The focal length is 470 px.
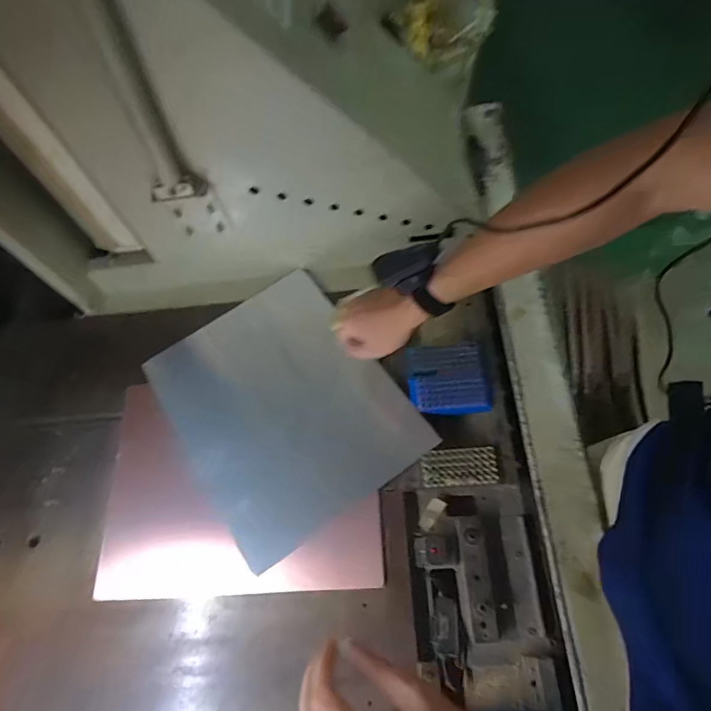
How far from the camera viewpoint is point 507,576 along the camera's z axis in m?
0.62

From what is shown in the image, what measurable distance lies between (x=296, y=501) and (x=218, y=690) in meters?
0.26

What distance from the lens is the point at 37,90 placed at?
0.54 m

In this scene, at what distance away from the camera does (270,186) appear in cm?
68.3

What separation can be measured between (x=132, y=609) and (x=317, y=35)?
31.46 inches

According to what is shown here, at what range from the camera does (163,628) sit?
2.025ft

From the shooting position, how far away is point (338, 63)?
64.1cm

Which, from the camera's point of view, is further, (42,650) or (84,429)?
(84,429)

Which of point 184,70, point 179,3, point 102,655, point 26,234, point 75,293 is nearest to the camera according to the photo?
point 179,3

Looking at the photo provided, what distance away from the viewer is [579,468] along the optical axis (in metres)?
0.60

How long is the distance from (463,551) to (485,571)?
37mm

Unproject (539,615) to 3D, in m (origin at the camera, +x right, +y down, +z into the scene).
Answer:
(0.239, 0.339, 0.600)

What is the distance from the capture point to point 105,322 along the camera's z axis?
820 millimetres

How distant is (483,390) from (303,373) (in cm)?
30.7

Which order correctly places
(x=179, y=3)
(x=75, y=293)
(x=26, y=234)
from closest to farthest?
(x=179, y=3) < (x=26, y=234) < (x=75, y=293)

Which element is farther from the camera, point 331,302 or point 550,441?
point 331,302

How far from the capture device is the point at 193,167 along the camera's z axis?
0.65m

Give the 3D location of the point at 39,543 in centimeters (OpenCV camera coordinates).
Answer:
(-46.4, 27.7, 67.1)

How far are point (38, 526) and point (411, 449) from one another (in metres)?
0.59

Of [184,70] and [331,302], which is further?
[331,302]

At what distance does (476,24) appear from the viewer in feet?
5.28

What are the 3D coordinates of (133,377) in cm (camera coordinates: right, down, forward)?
(-37.2, 3.8, 77.9)

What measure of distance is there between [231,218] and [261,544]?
19.26 inches
